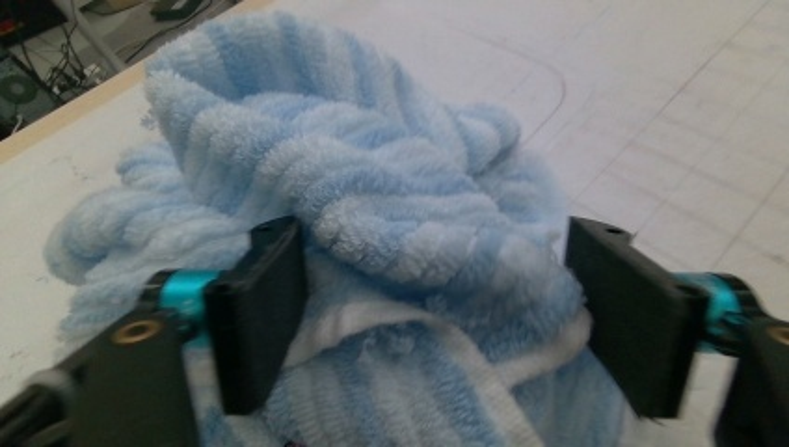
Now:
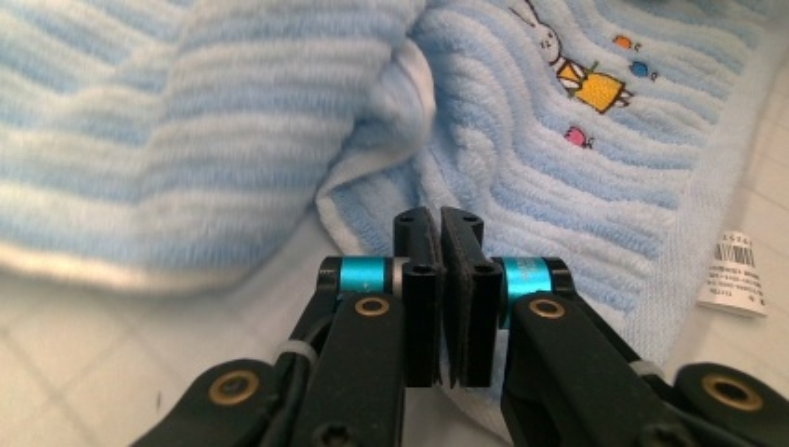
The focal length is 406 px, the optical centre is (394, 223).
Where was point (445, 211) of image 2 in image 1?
on the gripper
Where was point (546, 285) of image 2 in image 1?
on the gripper
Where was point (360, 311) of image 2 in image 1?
on the gripper
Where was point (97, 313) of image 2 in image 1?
out of view
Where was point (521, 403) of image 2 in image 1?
on the gripper
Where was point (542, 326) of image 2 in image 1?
on the gripper
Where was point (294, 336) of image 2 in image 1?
on the gripper
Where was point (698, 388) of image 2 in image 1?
on the gripper
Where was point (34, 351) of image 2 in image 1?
out of view
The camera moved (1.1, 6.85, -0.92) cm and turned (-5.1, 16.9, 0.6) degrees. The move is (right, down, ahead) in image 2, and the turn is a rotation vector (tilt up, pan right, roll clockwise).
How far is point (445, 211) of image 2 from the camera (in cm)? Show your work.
Match in image 1: it moves with the camera, so can't triangulate
Depth by eye: about 9.9 cm
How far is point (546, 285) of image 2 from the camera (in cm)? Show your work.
Match in image 1: it moves with the camera, so can't triangulate
Depth by eye: about 8.0 cm
